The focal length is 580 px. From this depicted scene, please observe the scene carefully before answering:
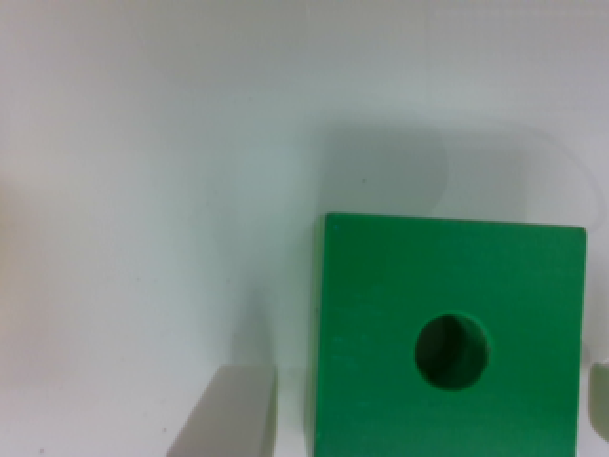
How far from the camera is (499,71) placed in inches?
6.13

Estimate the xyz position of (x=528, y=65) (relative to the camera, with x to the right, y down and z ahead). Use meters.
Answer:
(0.059, -0.043, 0.156)

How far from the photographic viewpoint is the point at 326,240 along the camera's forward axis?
12.3cm

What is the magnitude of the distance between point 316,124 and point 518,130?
0.054m

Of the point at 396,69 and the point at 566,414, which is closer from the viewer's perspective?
the point at 566,414

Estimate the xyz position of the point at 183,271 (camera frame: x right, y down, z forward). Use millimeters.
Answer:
(-31, 11, 150)

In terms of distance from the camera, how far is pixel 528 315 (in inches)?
4.89

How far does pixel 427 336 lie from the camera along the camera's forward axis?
142mm

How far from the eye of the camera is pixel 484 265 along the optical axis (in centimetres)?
12.4

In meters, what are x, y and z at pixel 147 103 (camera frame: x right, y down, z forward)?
(-0.041, -0.032, 0.150)

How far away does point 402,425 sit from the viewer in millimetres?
123

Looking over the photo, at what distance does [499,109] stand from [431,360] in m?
0.068

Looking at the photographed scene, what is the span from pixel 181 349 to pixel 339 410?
4.8 cm

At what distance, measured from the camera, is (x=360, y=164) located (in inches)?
6.04

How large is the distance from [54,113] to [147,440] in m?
0.086

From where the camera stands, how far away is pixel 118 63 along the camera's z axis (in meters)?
0.150

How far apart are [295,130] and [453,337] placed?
0.065m

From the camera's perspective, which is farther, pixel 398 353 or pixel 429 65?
pixel 429 65

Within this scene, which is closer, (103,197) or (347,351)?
(347,351)

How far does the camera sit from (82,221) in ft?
0.489

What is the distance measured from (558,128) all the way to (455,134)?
2.8 cm
